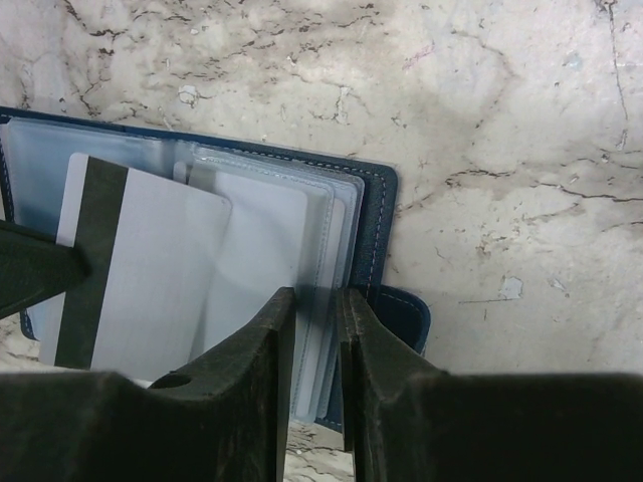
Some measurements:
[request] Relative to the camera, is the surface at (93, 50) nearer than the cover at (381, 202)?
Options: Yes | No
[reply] No
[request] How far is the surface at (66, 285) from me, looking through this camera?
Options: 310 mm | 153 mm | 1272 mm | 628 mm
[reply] 153 mm
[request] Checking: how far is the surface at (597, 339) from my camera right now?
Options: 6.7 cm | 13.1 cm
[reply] 13.1 cm
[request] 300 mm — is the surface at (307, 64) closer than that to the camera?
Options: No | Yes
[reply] Yes
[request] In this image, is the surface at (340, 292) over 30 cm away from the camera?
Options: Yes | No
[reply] No
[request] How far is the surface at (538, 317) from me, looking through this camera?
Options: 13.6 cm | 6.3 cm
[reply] 13.6 cm
